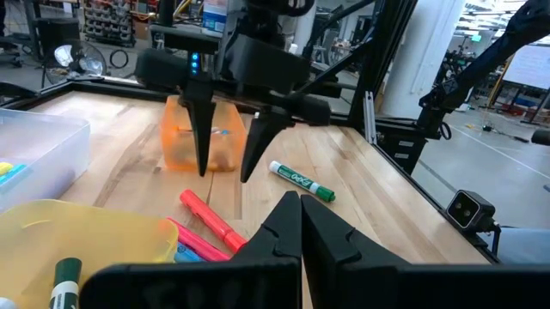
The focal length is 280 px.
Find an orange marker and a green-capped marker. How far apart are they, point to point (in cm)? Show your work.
Orange marker: pixel (201, 210), depth ≈ 33.8 cm
Green-capped marker: pixel (301, 180), depth ≈ 44.4 cm
Offset across the image ≈ 13.3 cm
Depth offset = 44.4 − 33.8 = 10.6 cm
Distance = √(offset across the image² + depth offset²) = √(13.3² + 10.6²) = 17.0 cm
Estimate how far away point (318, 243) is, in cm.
7.4
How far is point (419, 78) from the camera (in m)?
3.304
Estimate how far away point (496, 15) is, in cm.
326.8
